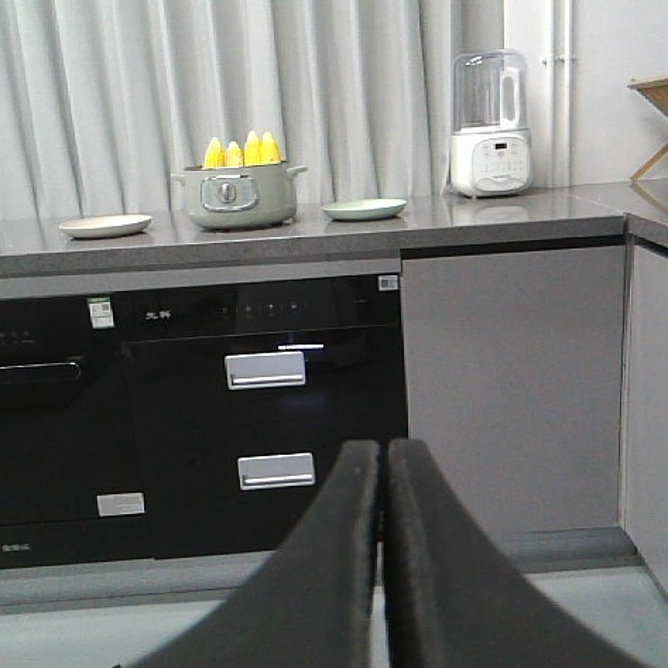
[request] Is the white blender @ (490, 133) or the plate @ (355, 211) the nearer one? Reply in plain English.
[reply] Depth-wise, of the white blender @ (490, 133) and the plate @ (355, 211), the nearer is the plate.
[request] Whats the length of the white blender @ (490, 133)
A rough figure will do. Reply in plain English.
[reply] At full length, the white blender @ (490, 133) measures close to 14 inches.
